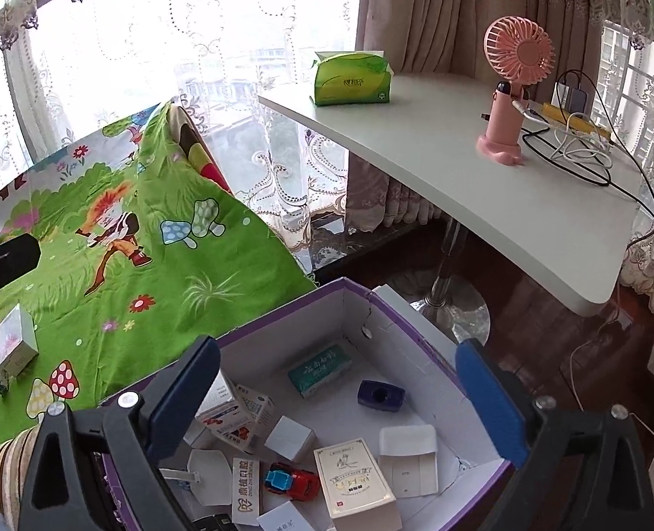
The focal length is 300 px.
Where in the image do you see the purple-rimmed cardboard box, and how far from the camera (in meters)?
(286,310), 0.285 meters

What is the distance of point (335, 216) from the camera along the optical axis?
3.801 ft

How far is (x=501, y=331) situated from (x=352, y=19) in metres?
1.153

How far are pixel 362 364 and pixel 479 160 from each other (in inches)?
11.30

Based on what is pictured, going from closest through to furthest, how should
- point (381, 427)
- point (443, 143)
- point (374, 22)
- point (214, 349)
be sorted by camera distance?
point (214, 349) → point (381, 427) → point (443, 143) → point (374, 22)

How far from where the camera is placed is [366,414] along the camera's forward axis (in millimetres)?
310

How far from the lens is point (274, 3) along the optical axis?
50.3 centimetres

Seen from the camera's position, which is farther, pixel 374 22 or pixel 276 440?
pixel 374 22

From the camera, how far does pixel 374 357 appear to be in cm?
34.3

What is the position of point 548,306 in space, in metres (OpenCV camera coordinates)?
(0.959, 0.192, 1.029)

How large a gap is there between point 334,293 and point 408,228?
0.911m

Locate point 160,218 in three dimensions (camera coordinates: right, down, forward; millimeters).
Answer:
(-228, -61, 358)

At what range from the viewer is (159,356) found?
0.830 ft

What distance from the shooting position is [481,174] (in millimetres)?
283

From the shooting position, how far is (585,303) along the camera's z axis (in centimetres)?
16.2

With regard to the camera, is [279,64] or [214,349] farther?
[279,64]

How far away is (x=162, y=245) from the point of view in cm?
33.6

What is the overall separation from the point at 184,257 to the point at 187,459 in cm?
24.3
